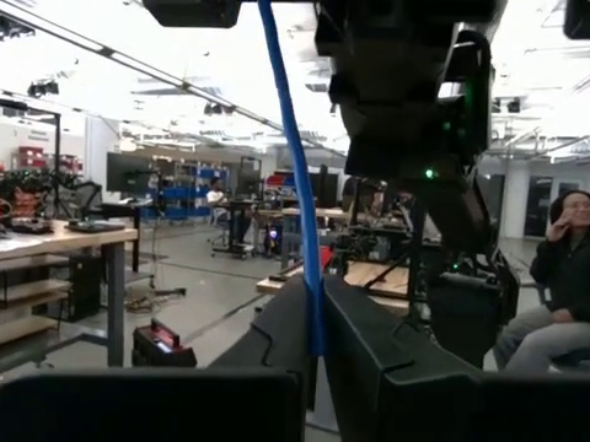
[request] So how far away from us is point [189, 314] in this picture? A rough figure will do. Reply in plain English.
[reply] The camera is 12 ft from point [189, 314].
